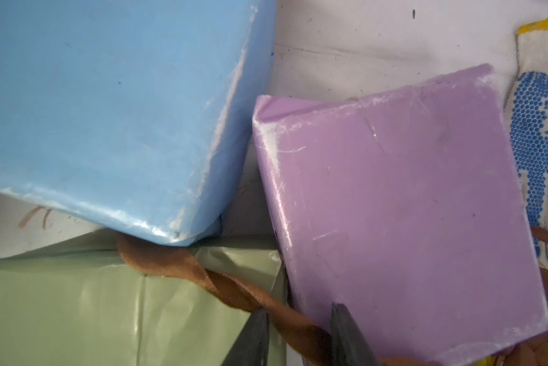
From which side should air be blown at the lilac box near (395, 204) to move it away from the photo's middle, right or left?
left
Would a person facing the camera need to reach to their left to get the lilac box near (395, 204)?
yes
